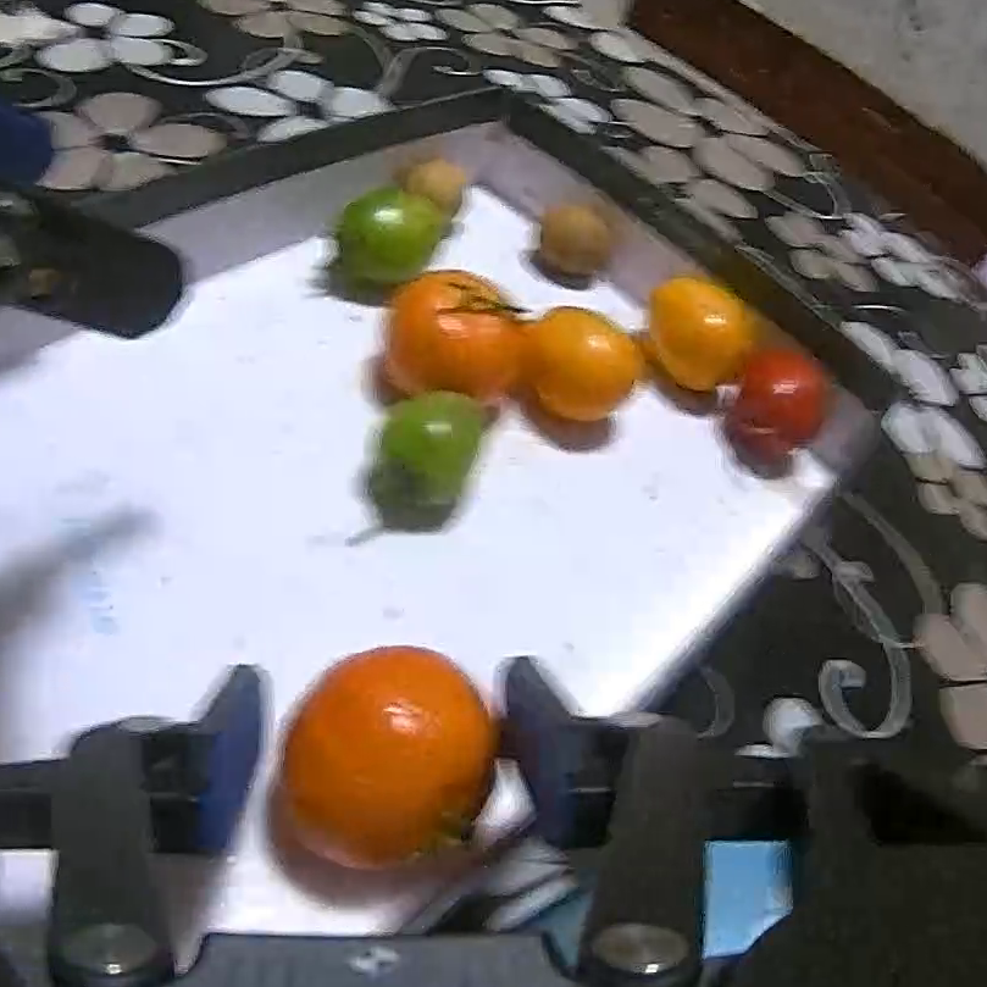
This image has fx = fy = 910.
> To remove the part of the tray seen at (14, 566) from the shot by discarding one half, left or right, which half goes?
left
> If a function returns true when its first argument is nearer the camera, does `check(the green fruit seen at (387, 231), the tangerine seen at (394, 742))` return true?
no
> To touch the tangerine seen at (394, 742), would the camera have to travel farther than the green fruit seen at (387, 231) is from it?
no
